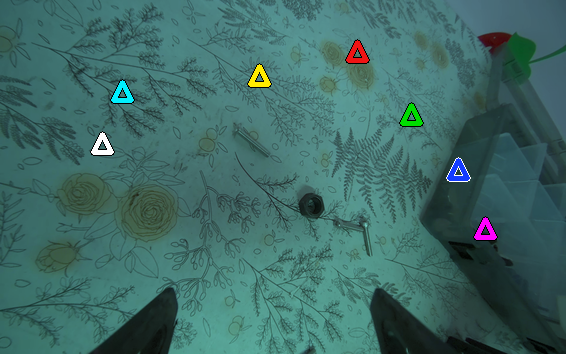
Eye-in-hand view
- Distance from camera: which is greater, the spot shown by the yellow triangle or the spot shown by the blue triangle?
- Of the spot shown by the yellow triangle and the spot shown by the blue triangle, the more distant from the viewpoint is the spot shown by the blue triangle.
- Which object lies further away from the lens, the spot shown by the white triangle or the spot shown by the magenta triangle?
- Of the spot shown by the white triangle and the spot shown by the magenta triangle, the more remote from the camera is the spot shown by the magenta triangle.
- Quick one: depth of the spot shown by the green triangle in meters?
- The picture puts the spot shown by the green triangle at a depth of 0.266 metres.
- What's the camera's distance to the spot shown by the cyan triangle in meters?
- From the viewpoint of this photo, the spot shown by the cyan triangle is 0.152 metres away.
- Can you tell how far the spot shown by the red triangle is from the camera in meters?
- In this image, the depth of the spot shown by the red triangle is roughly 0.244 metres.
